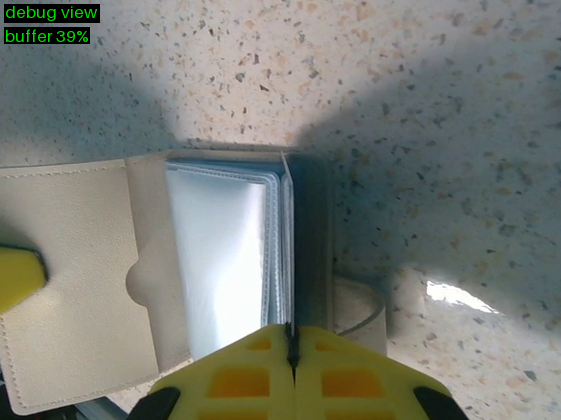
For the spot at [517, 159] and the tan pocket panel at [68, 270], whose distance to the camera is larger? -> the tan pocket panel at [68, 270]
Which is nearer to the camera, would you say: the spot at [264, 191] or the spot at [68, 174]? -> the spot at [264, 191]
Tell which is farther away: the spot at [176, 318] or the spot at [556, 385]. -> the spot at [176, 318]
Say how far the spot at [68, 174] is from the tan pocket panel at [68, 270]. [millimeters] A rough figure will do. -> 37 millimetres
